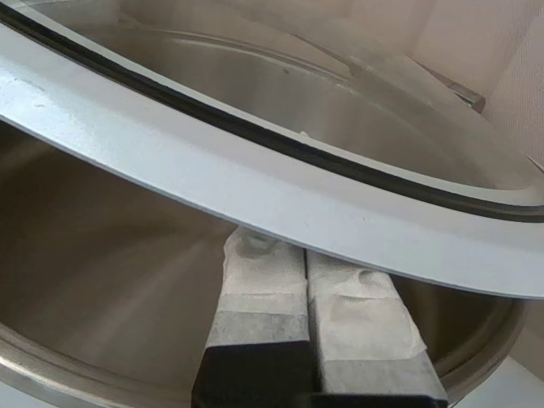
- I want to know how far the point at column 491, row 104 is from the camera. (in metres)
- Roughly 0.361 meters.
- The point at column 473, row 36 is how far from the camera in metres?
- Maybe 0.359 meters.
- I want to know how far the point at column 383, row 2 is from the camera. (in metres)
- It's about 0.405 meters away.
- Please tell me the depth of the point at column 451, row 60 as seen from the camera. (in metres)
- I'd estimate 0.376 meters.
- Give the 3D distance separating the point at column 383, row 2 and the point at column 491, row 104. (in metres)
- ~0.132 meters
- What distance separates the point at column 379, row 31 from the camera in metres?
- Somewhere near 0.413 meters.
- Where along the depth axis is the point at column 530, row 44, counting from the camera in metres?
- Roughly 0.333 meters.
